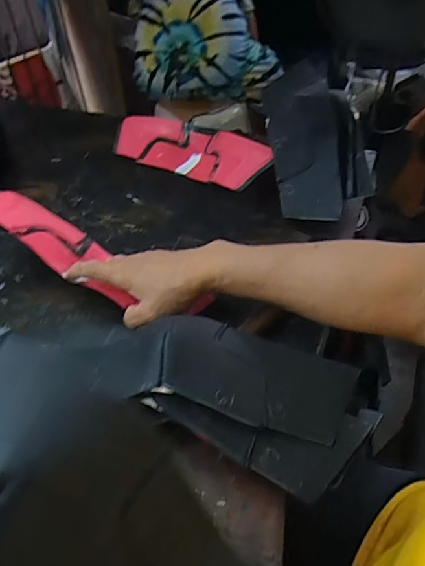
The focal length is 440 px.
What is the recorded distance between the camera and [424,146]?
1456 mm

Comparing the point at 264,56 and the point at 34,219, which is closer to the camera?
the point at 34,219

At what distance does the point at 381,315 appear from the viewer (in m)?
0.369

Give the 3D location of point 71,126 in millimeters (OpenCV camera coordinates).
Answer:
(-265, -295, 835)

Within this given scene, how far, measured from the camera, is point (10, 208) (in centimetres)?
52.2

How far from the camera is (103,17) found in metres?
1.393

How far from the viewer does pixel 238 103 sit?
1.368m

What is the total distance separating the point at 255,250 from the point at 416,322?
6.06 inches

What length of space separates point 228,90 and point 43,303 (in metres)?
1.060

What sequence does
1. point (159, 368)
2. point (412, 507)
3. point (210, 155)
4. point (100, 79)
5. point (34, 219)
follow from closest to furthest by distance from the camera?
point (159, 368), point (412, 507), point (34, 219), point (210, 155), point (100, 79)

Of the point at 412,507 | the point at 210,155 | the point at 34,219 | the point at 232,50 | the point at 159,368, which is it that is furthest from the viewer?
the point at 232,50

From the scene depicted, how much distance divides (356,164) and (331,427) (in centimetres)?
35.7

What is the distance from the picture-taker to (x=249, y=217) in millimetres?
603

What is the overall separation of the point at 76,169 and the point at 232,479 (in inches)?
23.05

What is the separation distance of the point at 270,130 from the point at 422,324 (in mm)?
332

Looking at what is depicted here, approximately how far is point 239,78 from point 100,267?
1.041 meters

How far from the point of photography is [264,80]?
4.251 feet

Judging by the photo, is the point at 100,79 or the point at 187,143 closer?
the point at 187,143

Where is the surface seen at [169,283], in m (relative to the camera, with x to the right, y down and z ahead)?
(-0.041, 0.000, 0.426)

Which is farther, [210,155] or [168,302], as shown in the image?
[210,155]

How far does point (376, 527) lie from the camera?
1.387 feet

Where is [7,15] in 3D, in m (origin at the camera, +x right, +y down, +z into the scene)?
(-0.931, -1.216, 2.012)

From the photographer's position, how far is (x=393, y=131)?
1.398 meters
